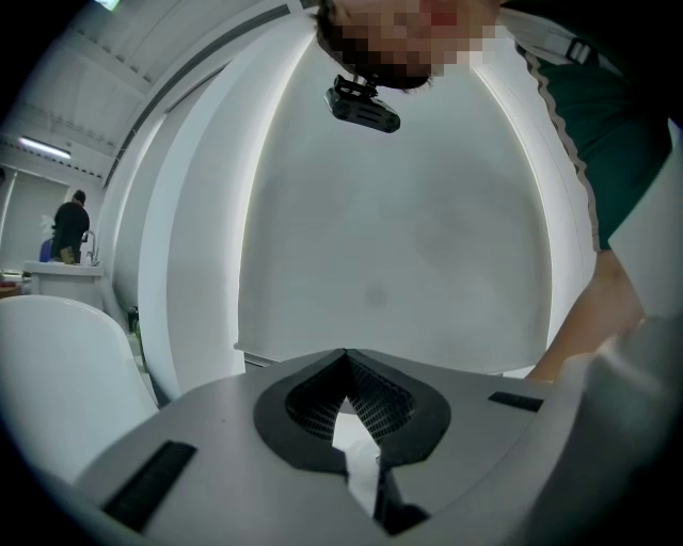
Which object lies further away from the lens, the spot at pixel 258,211 or the spot at pixel 461,237?
a: the spot at pixel 258,211
b: the spot at pixel 461,237
a
Estimate the distance between the camera and the spot at pixel 311,339.
a: 33.6cm
b: 20.7cm
a
Which of the spot at pixel 460,284 and the spot at pixel 310,328 is at the front, depth-wise?
a: the spot at pixel 310,328
b: the spot at pixel 460,284
b
